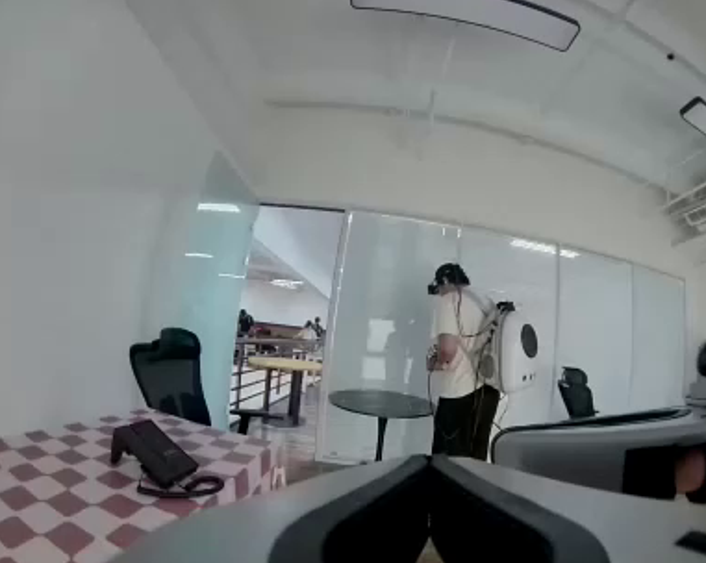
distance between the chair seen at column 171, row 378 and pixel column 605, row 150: 4.25 m
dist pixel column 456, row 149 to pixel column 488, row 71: 0.83 m
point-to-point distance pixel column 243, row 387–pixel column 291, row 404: 0.63 m
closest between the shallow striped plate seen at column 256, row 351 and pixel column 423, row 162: not in this picture
